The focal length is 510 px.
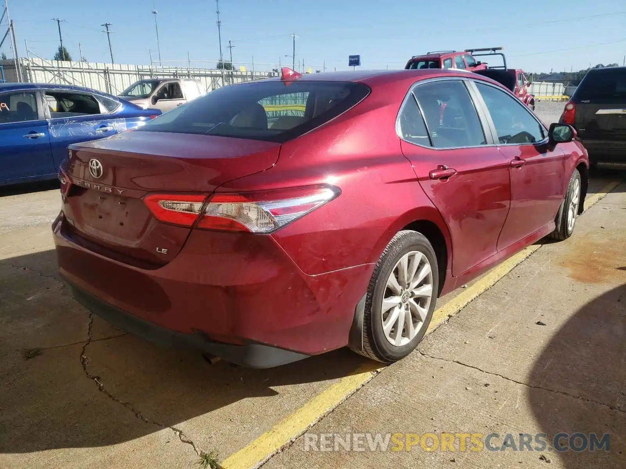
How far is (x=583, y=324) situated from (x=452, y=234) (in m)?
1.18

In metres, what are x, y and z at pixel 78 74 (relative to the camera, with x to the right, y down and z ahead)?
(-10.98, -7.47, 23.70)

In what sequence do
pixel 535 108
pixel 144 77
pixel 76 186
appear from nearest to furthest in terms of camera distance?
pixel 76 186 < pixel 535 108 < pixel 144 77

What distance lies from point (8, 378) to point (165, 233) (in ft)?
4.64

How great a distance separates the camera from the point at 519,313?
3.50m

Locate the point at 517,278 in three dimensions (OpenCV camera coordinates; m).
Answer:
(1.67, 0.36, 4.15)

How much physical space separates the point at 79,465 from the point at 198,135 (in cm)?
162

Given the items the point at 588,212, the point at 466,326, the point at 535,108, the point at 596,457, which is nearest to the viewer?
the point at 596,457

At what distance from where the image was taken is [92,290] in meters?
2.55

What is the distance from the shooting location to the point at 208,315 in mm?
2133

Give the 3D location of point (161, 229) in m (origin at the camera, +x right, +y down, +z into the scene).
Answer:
(-0.65, -0.02, 2.17)

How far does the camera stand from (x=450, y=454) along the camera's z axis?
2.19 meters

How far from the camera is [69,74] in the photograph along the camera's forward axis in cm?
2320

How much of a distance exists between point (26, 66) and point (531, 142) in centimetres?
2283

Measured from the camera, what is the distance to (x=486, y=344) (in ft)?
10.1

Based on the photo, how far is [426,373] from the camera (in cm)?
279

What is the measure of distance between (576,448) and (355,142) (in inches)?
66.6

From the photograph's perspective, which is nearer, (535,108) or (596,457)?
(596,457)

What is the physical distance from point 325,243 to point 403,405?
94 centimetres

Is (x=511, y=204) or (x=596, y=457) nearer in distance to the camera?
(x=596, y=457)

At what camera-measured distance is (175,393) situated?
2609mm

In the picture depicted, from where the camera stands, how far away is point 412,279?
9.15 feet

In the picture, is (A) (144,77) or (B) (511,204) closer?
(B) (511,204)
